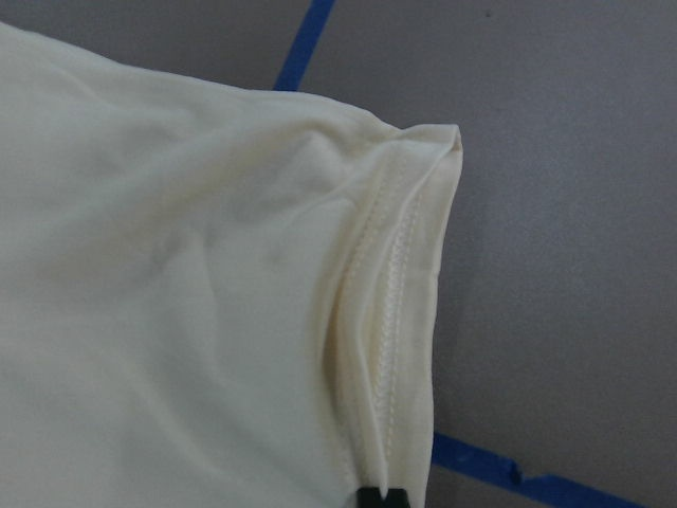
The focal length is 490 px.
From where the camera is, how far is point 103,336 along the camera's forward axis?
0.582ft

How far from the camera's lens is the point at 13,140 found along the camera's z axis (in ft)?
0.641

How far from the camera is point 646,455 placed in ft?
0.555

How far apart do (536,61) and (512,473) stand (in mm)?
170

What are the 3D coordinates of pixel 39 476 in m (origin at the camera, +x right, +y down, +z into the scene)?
(-0.098, 0.074, 0.159)

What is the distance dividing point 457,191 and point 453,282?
3.8cm

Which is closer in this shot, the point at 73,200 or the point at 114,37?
the point at 73,200

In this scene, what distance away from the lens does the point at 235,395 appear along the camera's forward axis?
0.167m

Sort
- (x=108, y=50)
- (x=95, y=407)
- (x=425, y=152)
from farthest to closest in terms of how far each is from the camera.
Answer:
1. (x=108, y=50)
2. (x=425, y=152)
3. (x=95, y=407)

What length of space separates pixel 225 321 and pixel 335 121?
9.0cm

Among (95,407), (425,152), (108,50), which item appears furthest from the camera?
(108,50)

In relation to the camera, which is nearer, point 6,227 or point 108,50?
point 6,227

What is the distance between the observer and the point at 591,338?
0.181 meters

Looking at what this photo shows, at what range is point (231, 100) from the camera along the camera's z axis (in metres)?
0.202

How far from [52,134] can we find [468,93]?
17.3 cm

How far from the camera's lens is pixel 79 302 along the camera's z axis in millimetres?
180

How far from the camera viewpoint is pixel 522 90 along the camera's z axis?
0.213 metres

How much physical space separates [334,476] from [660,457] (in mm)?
114

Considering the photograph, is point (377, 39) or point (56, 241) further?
point (377, 39)

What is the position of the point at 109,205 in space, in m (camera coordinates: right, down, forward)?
(-0.088, -0.018, 0.186)

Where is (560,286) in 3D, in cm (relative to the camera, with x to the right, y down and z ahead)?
(8.4, 1.3, 18.7)

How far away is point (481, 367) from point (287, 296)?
7.5 centimetres

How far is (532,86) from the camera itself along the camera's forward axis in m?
0.213
